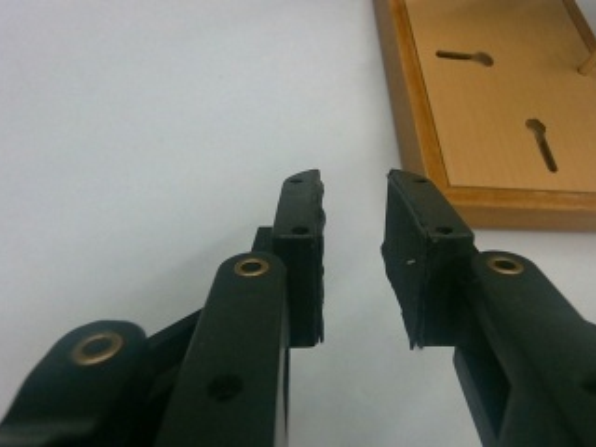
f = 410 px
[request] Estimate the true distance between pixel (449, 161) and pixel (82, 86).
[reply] 6.4 in
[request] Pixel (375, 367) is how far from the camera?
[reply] 5.5 in
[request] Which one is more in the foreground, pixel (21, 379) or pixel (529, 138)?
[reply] Pixel (21, 379)
